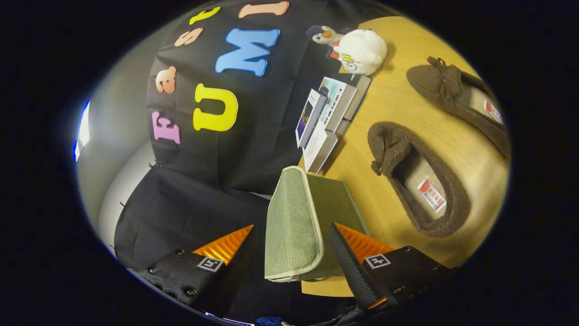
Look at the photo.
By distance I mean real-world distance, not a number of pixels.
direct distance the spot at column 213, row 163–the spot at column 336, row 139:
0.918 metres
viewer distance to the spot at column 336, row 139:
0.398 metres
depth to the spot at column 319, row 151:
0.431 metres
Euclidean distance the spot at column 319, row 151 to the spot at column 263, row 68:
0.593 metres
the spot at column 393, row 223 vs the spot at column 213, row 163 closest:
the spot at column 393, row 223
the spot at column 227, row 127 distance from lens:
0.810 metres
